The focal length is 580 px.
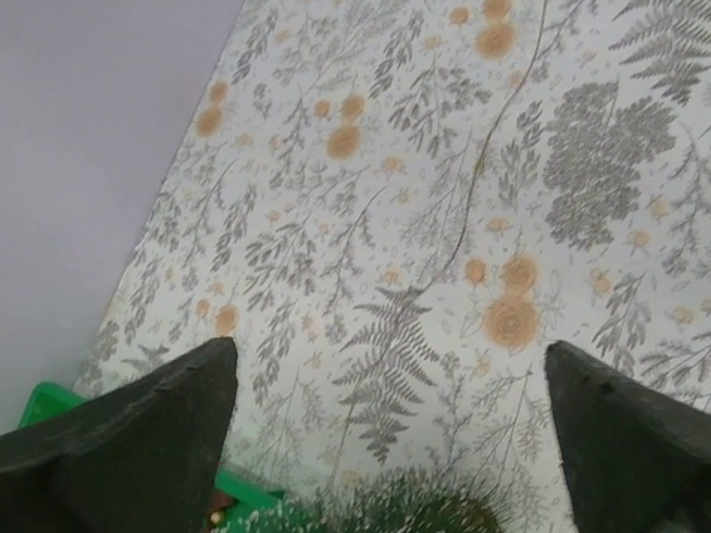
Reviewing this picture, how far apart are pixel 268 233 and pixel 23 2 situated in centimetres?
30.6

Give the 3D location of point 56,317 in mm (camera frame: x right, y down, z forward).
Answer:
(-329, 56, 661)

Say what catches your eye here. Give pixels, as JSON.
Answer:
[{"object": "wire", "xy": [505, 106]}]

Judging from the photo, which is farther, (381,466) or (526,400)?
(381,466)

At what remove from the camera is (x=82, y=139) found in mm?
634

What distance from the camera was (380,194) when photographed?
57.5 centimetres

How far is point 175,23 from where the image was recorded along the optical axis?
2.254ft

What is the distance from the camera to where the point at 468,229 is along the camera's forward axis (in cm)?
51.9

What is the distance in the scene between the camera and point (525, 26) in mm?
552

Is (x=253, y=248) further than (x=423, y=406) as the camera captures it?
Yes

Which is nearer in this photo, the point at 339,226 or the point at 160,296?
the point at 339,226

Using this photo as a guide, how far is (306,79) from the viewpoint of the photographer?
66.7 cm

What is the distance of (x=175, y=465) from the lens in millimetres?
109

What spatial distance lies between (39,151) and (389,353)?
0.403 m

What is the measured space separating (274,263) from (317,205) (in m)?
0.075

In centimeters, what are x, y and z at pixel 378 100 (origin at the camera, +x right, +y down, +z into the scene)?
(2.5, -17.3, 61.0)

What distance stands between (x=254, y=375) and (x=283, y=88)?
0.328 meters

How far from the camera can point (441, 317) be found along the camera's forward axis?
20.01 inches
